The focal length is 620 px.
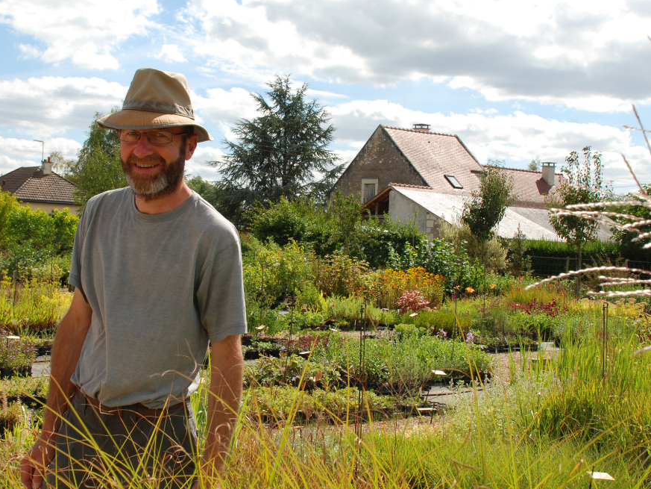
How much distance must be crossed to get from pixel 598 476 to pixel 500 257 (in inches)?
717

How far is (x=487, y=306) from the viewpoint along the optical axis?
34.2 feet

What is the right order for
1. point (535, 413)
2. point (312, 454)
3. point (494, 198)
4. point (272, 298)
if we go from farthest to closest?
point (494, 198)
point (272, 298)
point (535, 413)
point (312, 454)

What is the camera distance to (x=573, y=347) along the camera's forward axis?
4.29 metres

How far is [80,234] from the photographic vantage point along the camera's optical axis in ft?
7.59

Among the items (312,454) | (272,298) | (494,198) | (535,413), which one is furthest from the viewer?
(494,198)

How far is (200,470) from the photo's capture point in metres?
1.50

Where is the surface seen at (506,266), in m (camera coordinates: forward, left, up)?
(19.93, -5.70, -0.70)

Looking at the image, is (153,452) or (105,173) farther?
(105,173)

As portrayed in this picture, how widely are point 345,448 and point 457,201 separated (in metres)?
23.9

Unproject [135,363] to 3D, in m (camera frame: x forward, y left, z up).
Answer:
(2.00, 0.63, -0.39)

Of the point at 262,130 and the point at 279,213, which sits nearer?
the point at 279,213

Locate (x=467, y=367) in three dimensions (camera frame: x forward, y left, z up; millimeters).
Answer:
(6419, -1436, -1252)

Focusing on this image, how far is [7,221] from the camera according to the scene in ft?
74.6

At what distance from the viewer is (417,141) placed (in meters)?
34.4

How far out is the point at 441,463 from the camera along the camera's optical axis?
2717 mm

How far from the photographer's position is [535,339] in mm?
9638

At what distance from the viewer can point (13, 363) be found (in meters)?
6.17

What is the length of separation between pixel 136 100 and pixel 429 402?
12.3 feet

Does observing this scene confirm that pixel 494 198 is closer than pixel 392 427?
No

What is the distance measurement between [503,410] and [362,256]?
13785 millimetres

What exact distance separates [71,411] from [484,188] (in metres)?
18.6

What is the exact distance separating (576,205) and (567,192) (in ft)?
65.7
